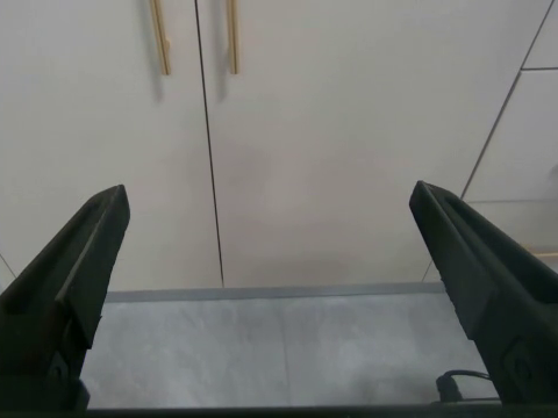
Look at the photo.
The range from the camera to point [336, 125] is 53.3 centimetres.
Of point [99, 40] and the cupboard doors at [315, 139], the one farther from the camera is the cupboard doors at [315, 139].
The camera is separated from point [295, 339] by 80.0 centimetres.
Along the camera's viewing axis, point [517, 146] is 58.8 centimetres out.
